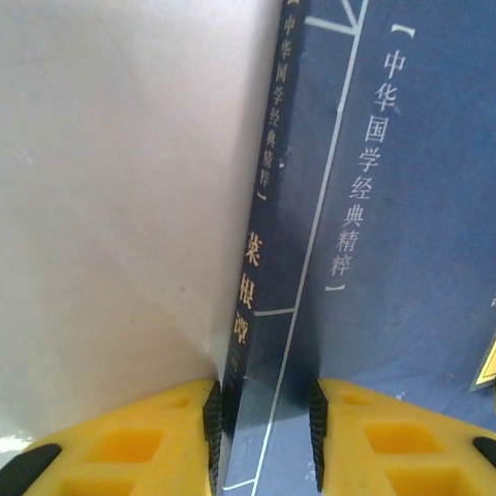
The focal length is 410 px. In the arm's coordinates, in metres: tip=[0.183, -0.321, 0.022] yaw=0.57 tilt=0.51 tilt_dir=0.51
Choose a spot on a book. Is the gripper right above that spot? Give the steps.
Book: at (416, 253)
Where the gripper would land: (266, 398)
Gap right in the image ≈ 0.034 m
Gap up in the image ≈ 0.031 m
Image right, in the arm's axes = (cos(yaw), sin(yaw)) = (cos(0.57), sin(0.57)) = (0.842, 0.540)
Image up, in the arm's axes = (-sin(yaw), cos(yaw)) = (-0.540, 0.842)
Move = gap right × image right + gap up × image up = 0.034 × (0.842, 0.540) + 0.031 × (-0.540, 0.842) = (0.012, 0.044) m
Goal = tip + move = (0.183, -0.321) + (0.012, 0.044) = (0.195, -0.277) m
Length of the move = √(0.012² + 0.044²) = 0.046 m
Lined up (within 0.02 m)? 0.046 ≥ 0.02, so no
